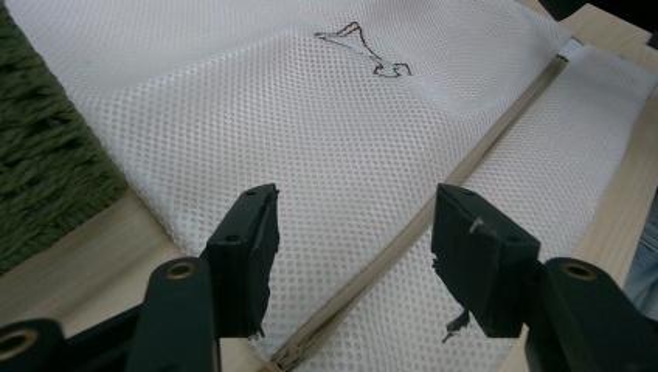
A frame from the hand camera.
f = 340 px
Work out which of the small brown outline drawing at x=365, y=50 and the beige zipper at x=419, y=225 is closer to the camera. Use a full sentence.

From the camera's viewpoint, the closer of the small brown outline drawing at x=365, y=50 and the beige zipper at x=419, y=225 is the beige zipper.

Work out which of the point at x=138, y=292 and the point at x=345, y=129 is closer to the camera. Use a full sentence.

From the camera's viewpoint, the closer of the point at x=138, y=292 and the point at x=345, y=129 is the point at x=138, y=292.

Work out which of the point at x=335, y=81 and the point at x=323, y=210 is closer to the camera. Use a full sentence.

From the camera's viewpoint, the closer of the point at x=335, y=81 and the point at x=323, y=210 is the point at x=323, y=210.

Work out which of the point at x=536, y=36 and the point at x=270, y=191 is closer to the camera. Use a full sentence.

From the camera's viewpoint, the closer of the point at x=536, y=36 and the point at x=270, y=191 is the point at x=270, y=191.

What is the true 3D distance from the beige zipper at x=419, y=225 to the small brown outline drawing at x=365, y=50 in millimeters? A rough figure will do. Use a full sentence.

The estimated distance from the small brown outline drawing at x=365, y=50 to the beige zipper at x=419, y=225 is 160 millimetres.

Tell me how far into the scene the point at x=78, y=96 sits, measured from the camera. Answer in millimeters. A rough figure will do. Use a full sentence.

The point at x=78, y=96 sits 194 millimetres from the camera.

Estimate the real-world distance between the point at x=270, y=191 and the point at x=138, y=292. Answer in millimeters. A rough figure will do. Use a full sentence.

Between the point at x=270, y=191 and the point at x=138, y=292, the distance is 94 millimetres.

